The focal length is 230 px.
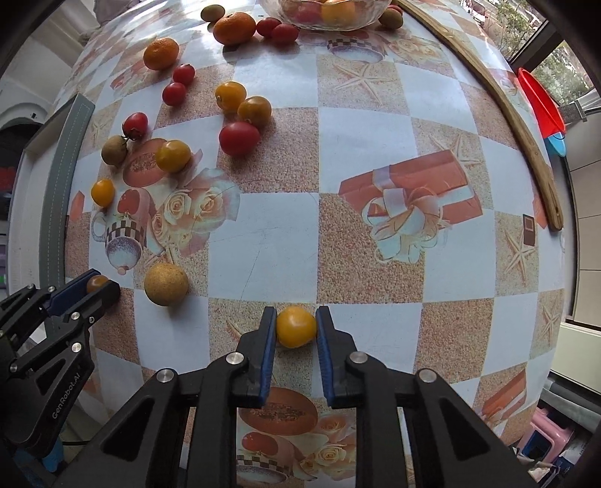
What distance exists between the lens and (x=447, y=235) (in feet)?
0.413

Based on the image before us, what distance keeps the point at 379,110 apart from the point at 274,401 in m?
0.212

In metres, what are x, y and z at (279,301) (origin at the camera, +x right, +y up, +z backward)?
(-0.009, -0.026, -0.133)

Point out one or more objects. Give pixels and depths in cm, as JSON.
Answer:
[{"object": "yellow tomato", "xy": [296, 327], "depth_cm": 11.0}, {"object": "bench", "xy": [376, 263], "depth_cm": 13.0}]

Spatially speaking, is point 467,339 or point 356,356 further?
point 467,339

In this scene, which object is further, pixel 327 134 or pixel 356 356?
pixel 327 134

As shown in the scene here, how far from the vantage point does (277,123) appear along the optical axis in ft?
0.446

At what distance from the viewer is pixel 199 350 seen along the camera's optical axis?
13.6 centimetres

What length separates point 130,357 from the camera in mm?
141

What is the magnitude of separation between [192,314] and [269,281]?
0.057 metres

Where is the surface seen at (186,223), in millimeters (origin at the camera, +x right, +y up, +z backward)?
(-71, 22, -139)

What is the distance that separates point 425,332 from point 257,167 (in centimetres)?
15.0

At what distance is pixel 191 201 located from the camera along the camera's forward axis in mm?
139

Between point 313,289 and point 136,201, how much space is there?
14.6 cm

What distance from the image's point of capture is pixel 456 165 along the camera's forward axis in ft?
0.411

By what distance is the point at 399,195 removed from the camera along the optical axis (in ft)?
0.422

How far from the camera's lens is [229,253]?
13.6 centimetres
